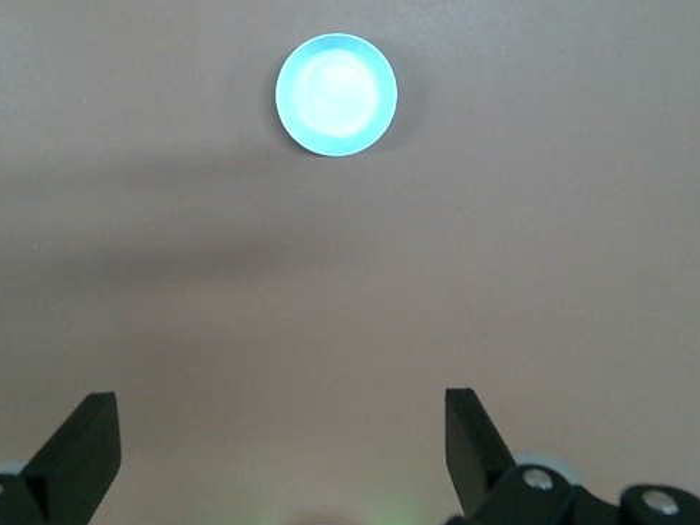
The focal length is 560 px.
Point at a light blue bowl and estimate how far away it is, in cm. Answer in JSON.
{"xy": [336, 93], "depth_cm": 58.3}
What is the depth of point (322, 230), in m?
0.623
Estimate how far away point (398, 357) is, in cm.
65.4
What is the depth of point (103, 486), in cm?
13.8
